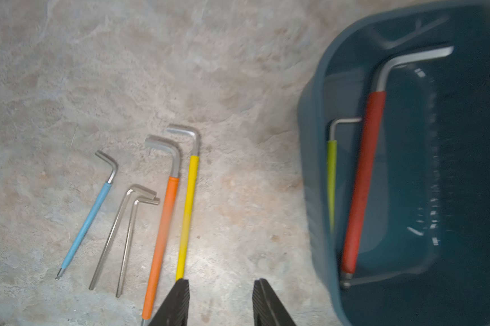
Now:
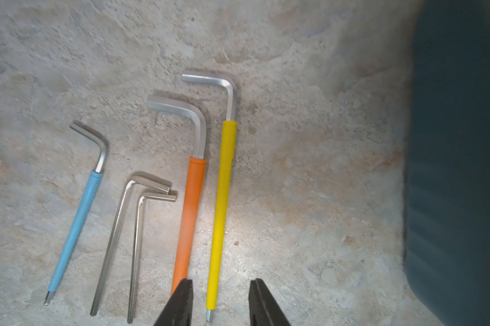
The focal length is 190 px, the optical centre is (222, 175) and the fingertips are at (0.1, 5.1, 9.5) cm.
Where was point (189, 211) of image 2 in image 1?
[166, 212]
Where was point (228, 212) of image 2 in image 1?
[193, 214]
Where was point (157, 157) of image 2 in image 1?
[148, 175]
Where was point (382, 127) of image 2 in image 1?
[288, 164]
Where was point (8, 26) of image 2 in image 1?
[67, 95]
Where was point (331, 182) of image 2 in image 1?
[260, 197]
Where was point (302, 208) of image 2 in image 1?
[242, 214]
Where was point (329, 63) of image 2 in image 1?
[254, 126]
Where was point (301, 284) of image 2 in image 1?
[243, 270]
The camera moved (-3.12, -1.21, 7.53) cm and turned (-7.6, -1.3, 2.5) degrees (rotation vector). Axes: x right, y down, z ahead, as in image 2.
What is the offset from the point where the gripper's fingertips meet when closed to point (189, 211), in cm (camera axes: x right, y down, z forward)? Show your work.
In image 1: (166, 212)
Lens distortion: small
Corrected for the turn = (166, 212) rotated by (7.6, 1.3, -2.5) degrees = (173, 188)
Parallax in y = 188 - 211 = -23 px
Pixels from centre = 188 - 175 = 13 px
Depth = (focal length × move down - pixels from centre × move ahead) / parallax = (190 × (-1.21) - 13 × 7.53) / (-23) = (-229.9 - 97.89) / (-23) = -327.79 / (-23) = 14.3 cm
Right of the camera ≈ -2.5 cm
Down from the camera ≈ 2.5 cm
Offset = (right, down, depth) - fingertips = (-2.5, 2.5, 14.3) - (0.1, 5.1, 9.5) = (-2.6, -2.6, 4.8) cm
Would the fingertips close on that exact spot? no
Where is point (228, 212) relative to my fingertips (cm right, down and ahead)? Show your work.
In image 1: (193, 214)
Lens distortion: small
Corrected for the turn = (193, 214) rotated by (7.6, 1.3, -2.5) degrees = (199, 189)
Parallax in x = 199 - 228 = -29 px
Pixels from centre = 199 - 222 = -23 px
Depth = (focal length × move right - pixels from centre × move ahead) / parallax = (190 × (-3.12) - (-23) × 7.53) / (-29) = (-592.8 - (-173.19)) / (-29) = -419.61 / (-29) = 14.5 cm
Right of the camera ≈ 0.5 cm
Down from the camera ≈ 2.6 cm
Offset = (right, down, depth) - fingertips = (0.5, 2.6, 14.5) - (0.1, 5.1, 9.5) = (0.4, -2.5, 5.0) cm
Would the fingertips close on that exact spot? no
